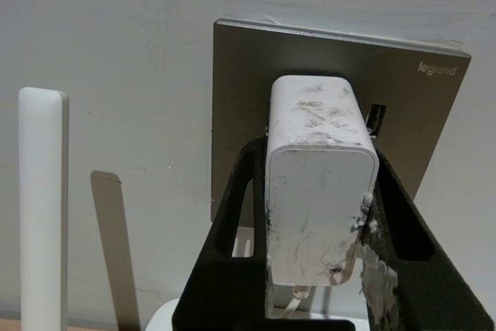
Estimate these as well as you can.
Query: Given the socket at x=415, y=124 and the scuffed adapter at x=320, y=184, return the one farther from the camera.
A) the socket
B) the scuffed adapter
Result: A
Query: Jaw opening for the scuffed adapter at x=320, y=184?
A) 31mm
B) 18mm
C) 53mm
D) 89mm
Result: A
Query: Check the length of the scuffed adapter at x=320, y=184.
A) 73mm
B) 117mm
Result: A
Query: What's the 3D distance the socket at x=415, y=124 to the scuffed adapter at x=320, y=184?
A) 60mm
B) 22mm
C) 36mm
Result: A
